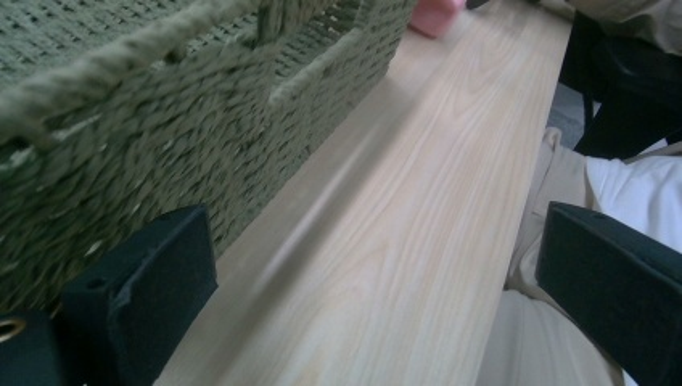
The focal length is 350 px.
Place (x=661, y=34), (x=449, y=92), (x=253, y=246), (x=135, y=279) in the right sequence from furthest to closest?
(x=661, y=34)
(x=449, y=92)
(x=253, y=246)
(x=135, y=279)

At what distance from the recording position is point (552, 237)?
88 mm

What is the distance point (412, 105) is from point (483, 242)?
11.8 centimetres

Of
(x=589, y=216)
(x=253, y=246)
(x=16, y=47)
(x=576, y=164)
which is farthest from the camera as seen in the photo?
(x=576, y=164)

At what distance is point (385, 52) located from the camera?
242mm

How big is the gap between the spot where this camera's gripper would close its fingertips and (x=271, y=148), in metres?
0.060

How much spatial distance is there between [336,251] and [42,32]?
22.2cm

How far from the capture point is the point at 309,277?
17.3 centimetres

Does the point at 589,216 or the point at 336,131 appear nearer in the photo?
the point at 589,216

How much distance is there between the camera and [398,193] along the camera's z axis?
0.715 ft

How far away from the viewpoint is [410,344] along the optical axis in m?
0.168

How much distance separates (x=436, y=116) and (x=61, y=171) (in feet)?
0.817

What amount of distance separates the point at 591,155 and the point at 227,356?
55.3cm

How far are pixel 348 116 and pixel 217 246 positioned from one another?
0.433 feet

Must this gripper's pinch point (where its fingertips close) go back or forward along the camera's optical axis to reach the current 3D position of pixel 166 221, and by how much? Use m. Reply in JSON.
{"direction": "back", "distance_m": 0.035}

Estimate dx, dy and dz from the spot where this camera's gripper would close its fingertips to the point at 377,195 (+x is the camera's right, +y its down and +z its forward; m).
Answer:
(0.012, -0.006, 0.100)

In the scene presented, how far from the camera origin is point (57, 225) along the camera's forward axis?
0.225 feet

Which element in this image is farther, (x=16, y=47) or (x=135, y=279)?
(x=16, y=47)

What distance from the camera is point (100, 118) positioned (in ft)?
0.207

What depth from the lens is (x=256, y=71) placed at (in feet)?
0.333

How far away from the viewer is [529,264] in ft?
1.099

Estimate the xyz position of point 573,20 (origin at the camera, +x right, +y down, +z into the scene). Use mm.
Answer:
(305, -228, 456)

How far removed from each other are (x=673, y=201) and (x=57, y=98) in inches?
16.67

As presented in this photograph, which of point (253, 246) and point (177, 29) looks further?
point (253, 246)

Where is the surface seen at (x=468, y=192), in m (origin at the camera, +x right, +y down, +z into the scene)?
(0.086, -0.001, 0.235)

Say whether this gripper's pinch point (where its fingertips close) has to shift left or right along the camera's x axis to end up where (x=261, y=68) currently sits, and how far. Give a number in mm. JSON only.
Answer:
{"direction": "left", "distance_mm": 33}

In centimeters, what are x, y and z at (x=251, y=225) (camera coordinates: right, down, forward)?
(-4.6, 1.7, 18.0)
